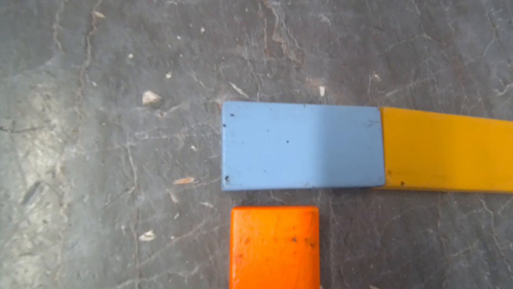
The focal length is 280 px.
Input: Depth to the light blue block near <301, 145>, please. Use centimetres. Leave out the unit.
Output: 9.9
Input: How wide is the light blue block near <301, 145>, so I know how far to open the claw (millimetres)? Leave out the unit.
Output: 28
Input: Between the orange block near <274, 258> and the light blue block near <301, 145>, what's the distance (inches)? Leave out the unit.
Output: 1.4
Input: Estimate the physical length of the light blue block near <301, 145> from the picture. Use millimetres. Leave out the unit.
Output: 59
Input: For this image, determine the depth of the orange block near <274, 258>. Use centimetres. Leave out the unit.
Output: 8.7
